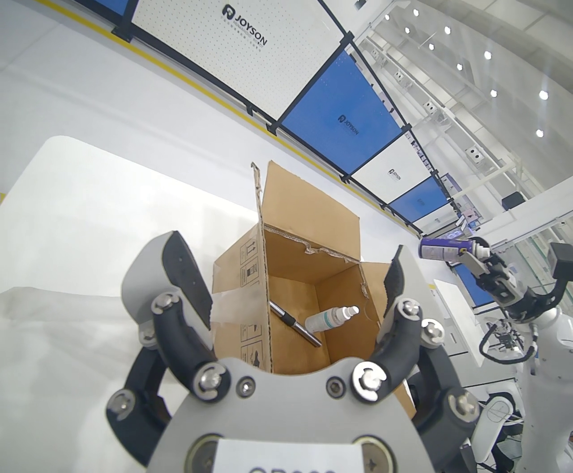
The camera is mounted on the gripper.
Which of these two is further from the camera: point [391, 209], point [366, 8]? point [366, 8]
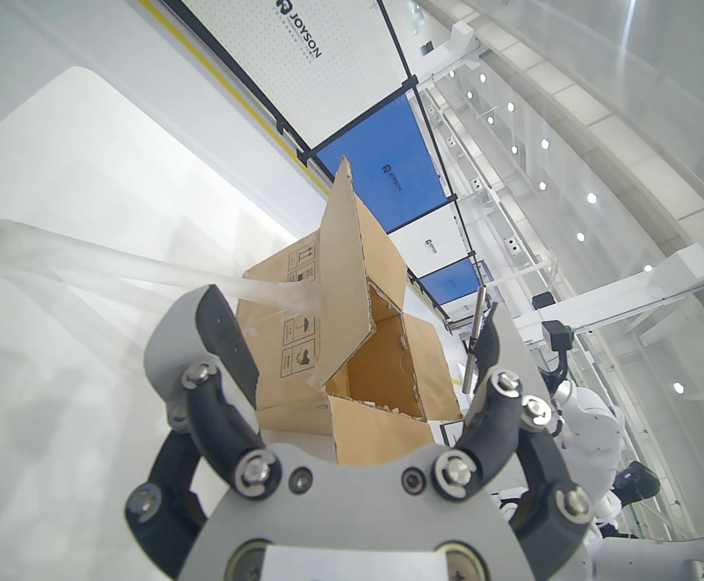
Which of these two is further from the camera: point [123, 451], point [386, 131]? point [386, 131]
